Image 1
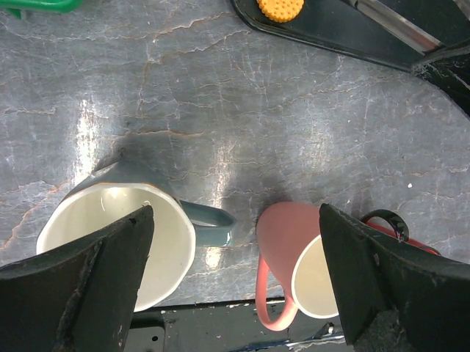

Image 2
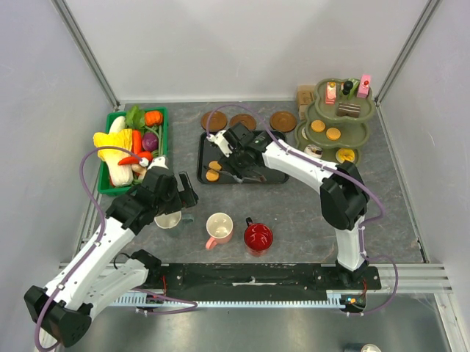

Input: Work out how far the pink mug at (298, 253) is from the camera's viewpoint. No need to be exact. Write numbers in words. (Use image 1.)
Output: Twenty-two centimetres
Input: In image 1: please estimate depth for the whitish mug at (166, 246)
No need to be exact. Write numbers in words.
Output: Twenty centimetres
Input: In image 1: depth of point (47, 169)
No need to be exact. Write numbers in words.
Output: Twenty-four centimetres
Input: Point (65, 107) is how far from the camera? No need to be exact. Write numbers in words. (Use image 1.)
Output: Twenty-three centimetres
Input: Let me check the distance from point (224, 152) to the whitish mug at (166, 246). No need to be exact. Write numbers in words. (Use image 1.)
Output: Twelve centimetres
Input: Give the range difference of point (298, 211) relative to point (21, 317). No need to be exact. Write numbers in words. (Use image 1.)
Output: Twenty-one centimetres
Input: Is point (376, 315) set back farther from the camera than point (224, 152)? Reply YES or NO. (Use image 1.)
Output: NO
